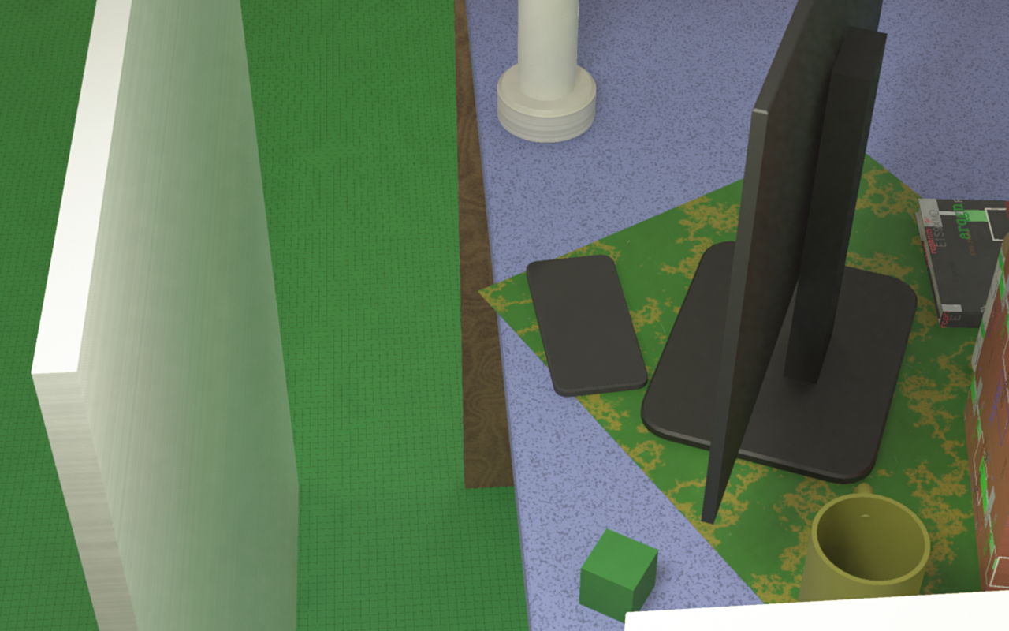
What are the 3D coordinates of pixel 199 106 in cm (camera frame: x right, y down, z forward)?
(-23.1, -15.8, 130.8)

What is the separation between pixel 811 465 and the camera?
1.203m

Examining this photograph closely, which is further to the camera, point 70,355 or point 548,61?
point 548,61

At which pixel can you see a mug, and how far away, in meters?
[864,550], 1.089 meters

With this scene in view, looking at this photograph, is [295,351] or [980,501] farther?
[295,351]

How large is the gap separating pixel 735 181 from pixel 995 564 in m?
0.451

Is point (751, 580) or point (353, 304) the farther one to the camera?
point (353, 304)

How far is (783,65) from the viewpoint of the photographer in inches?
34.20

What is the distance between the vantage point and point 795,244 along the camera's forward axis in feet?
3.727

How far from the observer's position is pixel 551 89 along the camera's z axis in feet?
4.797

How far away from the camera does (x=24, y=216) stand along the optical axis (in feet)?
8.447

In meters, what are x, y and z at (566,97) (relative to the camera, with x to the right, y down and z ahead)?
(0.053, -0.186, 1.473)

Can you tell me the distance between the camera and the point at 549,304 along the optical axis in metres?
1.324

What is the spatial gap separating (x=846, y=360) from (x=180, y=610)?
0.520 metres

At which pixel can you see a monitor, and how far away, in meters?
(776, 248), 1.024 meters

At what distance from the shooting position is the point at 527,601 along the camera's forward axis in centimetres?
114.6

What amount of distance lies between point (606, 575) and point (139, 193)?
14.82 inches

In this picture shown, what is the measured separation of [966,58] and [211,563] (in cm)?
82.3

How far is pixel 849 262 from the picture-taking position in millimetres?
1373
